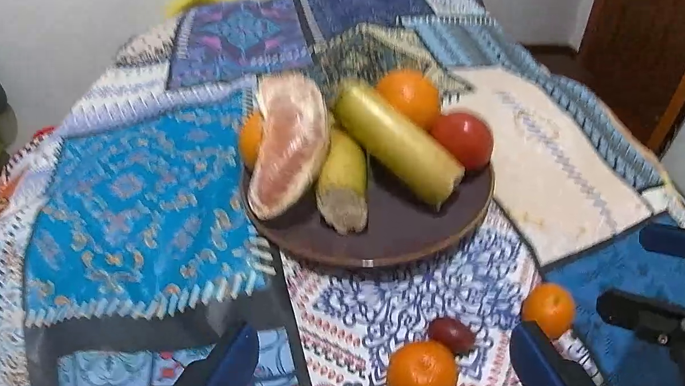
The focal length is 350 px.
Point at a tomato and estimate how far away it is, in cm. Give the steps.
Position in the image: (463, 140)
Edge pixels: (443, 114), (490, 160)
Span in pixels = √((490 - 443)² + (160 - 114)²) = 66 px
True span ≈ 4.9 cm
Distance = focal length · true span / span in pixels = 350 · 4.9 / 66 = 26.0 cm
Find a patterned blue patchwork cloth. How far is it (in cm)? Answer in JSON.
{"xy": [144, 203], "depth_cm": 24.1}
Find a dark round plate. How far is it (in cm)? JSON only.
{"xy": [385, 244], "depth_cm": 22.8}
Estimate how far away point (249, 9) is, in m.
0.471
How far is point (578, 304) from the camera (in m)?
0.219
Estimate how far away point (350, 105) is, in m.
0.233
